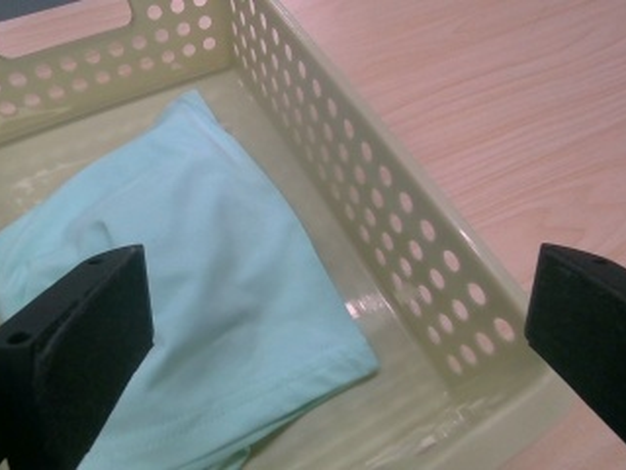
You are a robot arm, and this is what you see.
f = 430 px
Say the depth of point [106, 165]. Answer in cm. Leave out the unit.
23.0
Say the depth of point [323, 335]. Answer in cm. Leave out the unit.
20.3
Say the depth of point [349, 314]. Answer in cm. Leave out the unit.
21.0
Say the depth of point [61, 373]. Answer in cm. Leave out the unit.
6.2
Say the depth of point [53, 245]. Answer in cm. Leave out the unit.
20.8
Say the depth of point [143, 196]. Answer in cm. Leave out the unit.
20.0
